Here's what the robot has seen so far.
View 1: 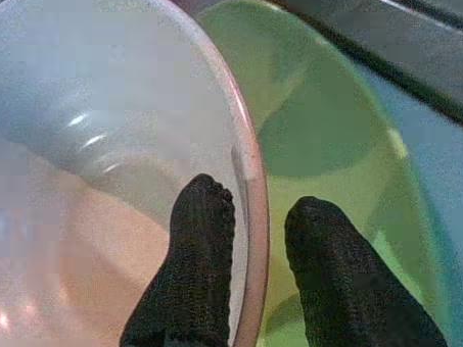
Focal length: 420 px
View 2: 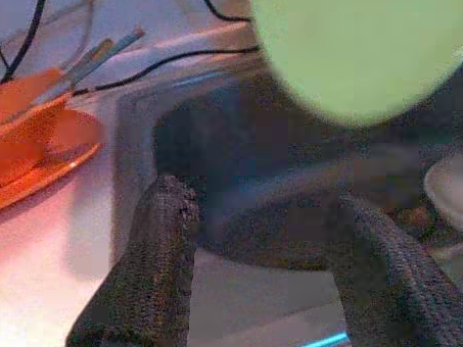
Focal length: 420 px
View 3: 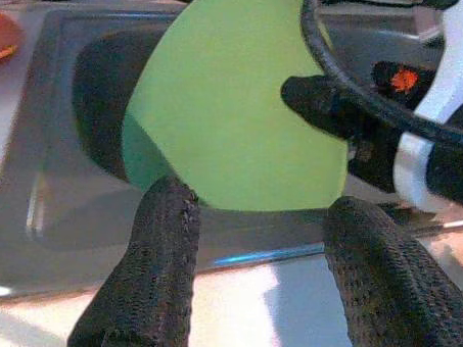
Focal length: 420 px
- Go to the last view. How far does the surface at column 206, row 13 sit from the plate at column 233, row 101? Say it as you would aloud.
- Seven centimetres.
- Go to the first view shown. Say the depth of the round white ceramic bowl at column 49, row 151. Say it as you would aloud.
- Seventeen centimetres.
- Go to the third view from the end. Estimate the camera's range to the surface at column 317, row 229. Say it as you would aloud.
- Eight centimetres.
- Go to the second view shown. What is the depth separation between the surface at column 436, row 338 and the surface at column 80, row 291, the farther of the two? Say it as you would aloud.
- Sixteen centimetres.
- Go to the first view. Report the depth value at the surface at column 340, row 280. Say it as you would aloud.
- Seven centimetres.
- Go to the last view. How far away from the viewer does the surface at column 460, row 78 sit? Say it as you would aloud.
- Seventeen centimetres.
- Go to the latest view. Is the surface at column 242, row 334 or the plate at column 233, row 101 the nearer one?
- The surface at column 242, row 334.
